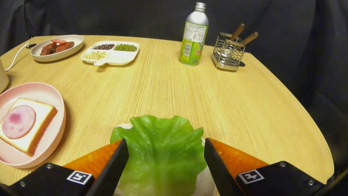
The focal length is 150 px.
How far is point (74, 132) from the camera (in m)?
0.191
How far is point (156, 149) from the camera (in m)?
0.167
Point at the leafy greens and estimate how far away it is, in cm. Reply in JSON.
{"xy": [163, 158], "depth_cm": 15.8}
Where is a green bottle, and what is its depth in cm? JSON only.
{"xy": [194, 34], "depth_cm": 37.7}
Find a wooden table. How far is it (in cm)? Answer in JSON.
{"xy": [163, 94], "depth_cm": 30.7}
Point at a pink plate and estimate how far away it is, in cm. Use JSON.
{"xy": [49, 94], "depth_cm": 22.7}
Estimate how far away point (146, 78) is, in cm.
35.3
